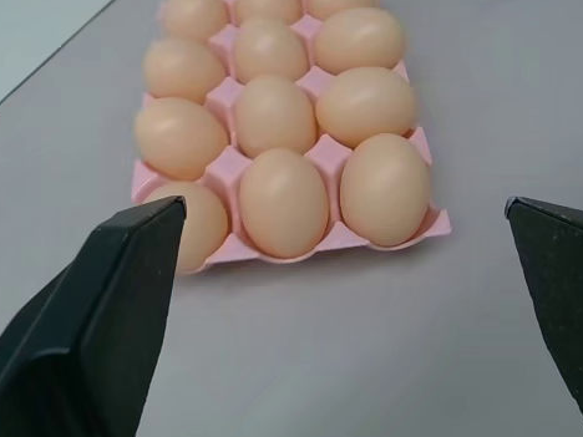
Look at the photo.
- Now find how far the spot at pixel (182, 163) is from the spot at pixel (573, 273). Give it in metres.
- About 0.176m.
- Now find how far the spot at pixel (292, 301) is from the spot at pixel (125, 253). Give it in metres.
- About 0.146m.
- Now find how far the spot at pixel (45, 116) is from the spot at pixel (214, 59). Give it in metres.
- About 0.116m.
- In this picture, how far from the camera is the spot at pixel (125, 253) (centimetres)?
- About 7.2cm.
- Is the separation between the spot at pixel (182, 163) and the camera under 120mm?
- No.
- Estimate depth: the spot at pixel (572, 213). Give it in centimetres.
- About 8.5cm.
